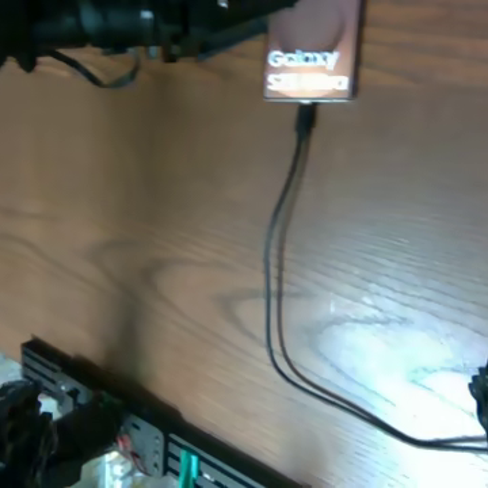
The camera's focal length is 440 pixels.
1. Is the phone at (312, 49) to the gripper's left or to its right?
right
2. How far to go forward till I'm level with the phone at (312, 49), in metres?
approx. 0.287 metres
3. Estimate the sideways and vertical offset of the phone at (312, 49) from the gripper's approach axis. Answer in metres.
right: 0.050 metres and up: 0.066 metres
